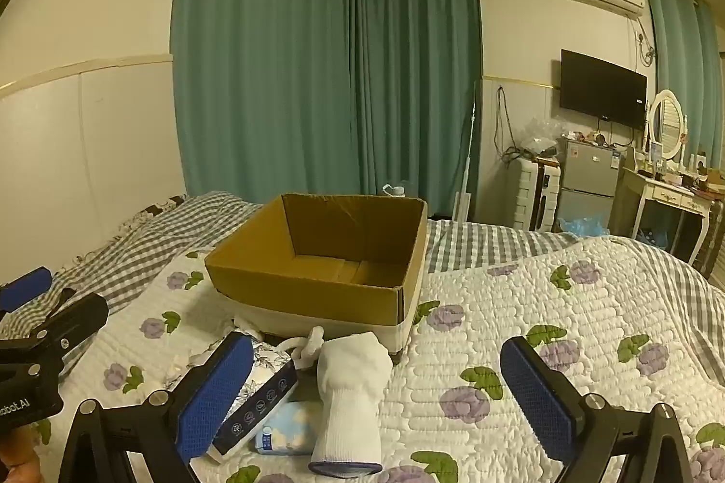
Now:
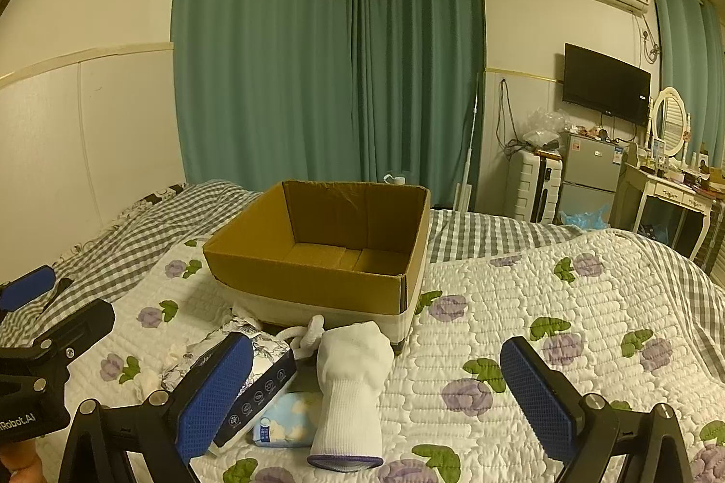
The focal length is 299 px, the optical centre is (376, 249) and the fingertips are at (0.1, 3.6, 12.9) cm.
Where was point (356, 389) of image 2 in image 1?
[356, 398]
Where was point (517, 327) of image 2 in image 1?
[514, 335]
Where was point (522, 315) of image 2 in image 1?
[518, 323]
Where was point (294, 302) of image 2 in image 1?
[294, 314]
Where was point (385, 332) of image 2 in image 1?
[383, 343]
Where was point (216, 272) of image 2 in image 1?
[217, 284]
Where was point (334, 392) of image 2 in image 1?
[333, 400]
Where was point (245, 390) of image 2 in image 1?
[248, 399]
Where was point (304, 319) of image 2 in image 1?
[304, 330]
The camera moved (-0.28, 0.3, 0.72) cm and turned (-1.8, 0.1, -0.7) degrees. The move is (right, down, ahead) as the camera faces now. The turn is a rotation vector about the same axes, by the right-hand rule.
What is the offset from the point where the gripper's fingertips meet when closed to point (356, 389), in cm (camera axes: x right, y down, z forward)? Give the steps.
In image 1: (356, 398)
Lens distortion: small
With the camera's turn undone = (356, 398) rotated by (1.8, -0.1, 0.7) degrees = (354, 386)
Disparity in y = 386 - 389 = -3 px, too small to triangulate
Estimated depth ~ 21.4 cm
Right of the camera ~ -1.6 cm
Down from the camera ~ 10.9 cm
From the fingertips = (right, down, depth) - fingertips = (-1.6, 10.9, 21.4) - (0.1, 3.6, 12.9) = (-1.7, 7.3, 8.5) cm
Would the fingertips close on that exact spot? no
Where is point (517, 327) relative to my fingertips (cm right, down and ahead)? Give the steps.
In image 1: (514, 335)
Lens distortion: too large to triangulate
Estimated depth ~ 29.2 cm
Right of the camera ~ 15.4 cm
Down from the camera ~ 8.5 cm
From the fingertips = (right, down, depth) - fingertips = (15.4, 8.5, 29.2) - (0.1, 3.6, 12.9) = (15.3, 4.9, 16.3) cm
Would the fingertips close on that exact spot? no
